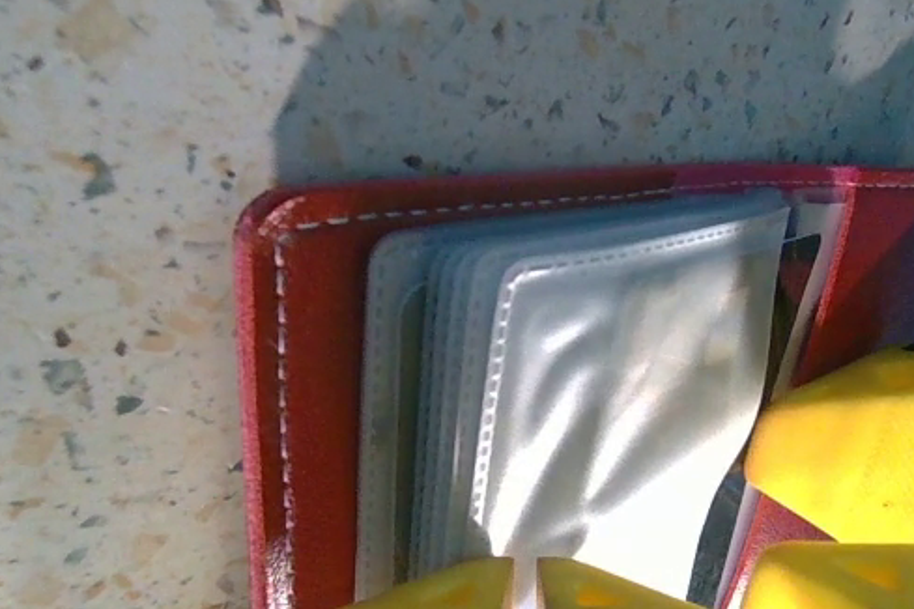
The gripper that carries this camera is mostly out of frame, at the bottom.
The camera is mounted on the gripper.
* **sideways offset of the open holder at 316,254 from fingertips:** left 2.0 centimeters
* **Aim at the open holder at 316,254 image vertical direction:** up
